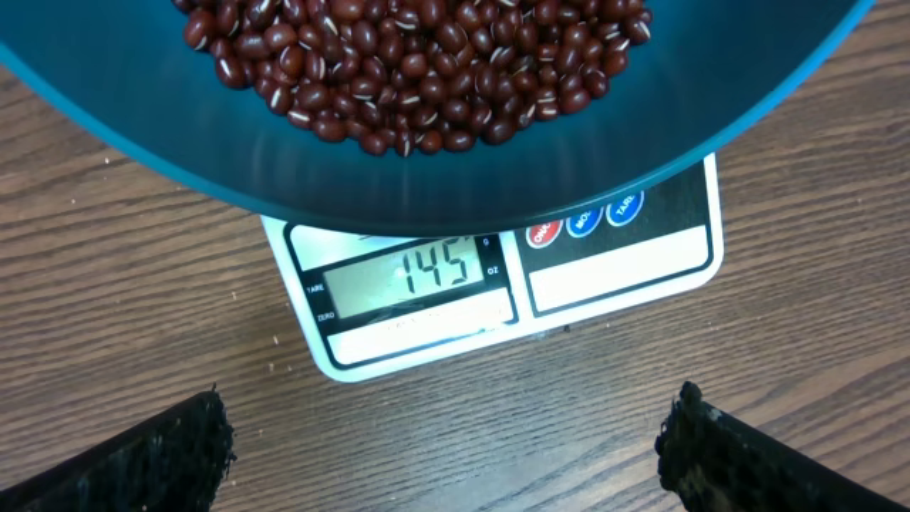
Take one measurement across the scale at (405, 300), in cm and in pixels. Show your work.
Real span ≈ 15.3 cm
Edge pixels: (291, 302), (721, 242)
Span in pixels = √((721 - 291)² + (302 - 242)²) = 434 px
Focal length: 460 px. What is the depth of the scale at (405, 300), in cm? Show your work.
Depth = focal length · real span / span in pixels = 460 · 15.3 / 434 = 16.2 cm
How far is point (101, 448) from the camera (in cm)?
6.8
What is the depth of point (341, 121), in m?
0.120
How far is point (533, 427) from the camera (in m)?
0.188
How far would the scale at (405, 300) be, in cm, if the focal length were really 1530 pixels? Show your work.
Depth = focal length · real span / span in pixels = 1530 · 15.3 / 434 = 53.9 cm
